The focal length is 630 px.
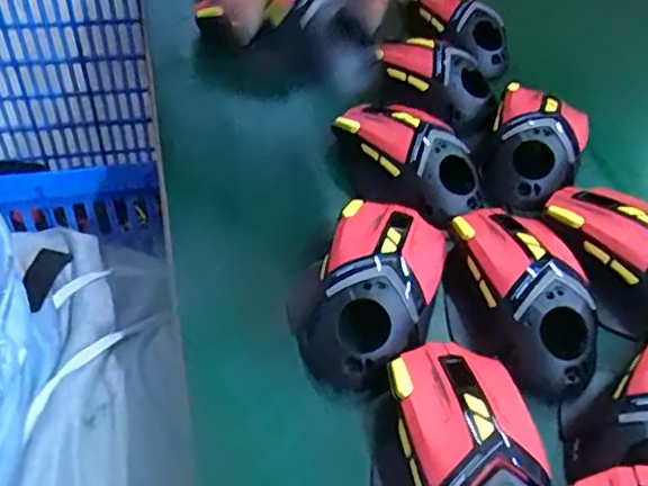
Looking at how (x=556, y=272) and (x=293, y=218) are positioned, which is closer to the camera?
(x=556, y=272)

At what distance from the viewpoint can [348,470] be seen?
28.9 cm

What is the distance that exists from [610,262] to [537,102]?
0.486 feet

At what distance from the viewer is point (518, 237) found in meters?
0.350

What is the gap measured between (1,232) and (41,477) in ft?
0.536

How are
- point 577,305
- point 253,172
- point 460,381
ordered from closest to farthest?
point 460,381, point 577,305, point 253,172

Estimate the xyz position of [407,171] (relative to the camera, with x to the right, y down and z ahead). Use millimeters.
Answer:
(52, -44, 391)

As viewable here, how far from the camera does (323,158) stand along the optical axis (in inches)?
16.85

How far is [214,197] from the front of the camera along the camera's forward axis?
1.362ft

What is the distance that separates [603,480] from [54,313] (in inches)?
14.52

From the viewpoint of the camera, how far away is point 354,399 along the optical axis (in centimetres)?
30.6

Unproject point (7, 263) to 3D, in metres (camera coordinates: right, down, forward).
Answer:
(-0.205, 0.013, 0.406)

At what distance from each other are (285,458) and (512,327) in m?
0.131

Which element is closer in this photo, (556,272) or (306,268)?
(556,272)

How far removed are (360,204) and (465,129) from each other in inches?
4.99

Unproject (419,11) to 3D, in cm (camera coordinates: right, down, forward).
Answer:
(8.3, -20.2, 54.8)

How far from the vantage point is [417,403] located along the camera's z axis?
0.909ft

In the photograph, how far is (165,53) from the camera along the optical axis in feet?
1.700

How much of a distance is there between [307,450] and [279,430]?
17 mm

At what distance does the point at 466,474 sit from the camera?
251mm

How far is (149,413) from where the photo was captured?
0.387 m

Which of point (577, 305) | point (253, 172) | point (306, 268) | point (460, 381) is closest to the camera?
point (460, 381)

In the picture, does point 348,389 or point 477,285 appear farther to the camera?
point 477,285
